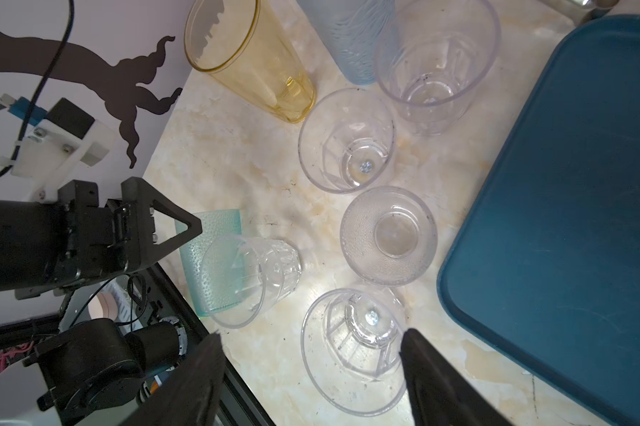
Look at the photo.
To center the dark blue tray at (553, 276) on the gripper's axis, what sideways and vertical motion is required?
19.9cm right, then 5.0cm down
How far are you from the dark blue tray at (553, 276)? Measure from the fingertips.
approximately 22.6cm
